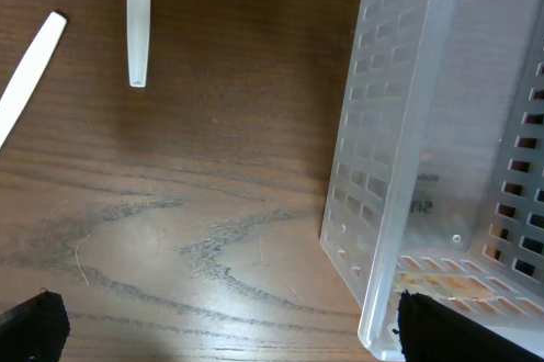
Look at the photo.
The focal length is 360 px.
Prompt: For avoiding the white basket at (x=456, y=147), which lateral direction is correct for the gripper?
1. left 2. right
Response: 1

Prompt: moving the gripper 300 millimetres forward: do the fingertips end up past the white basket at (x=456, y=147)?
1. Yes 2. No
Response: 1

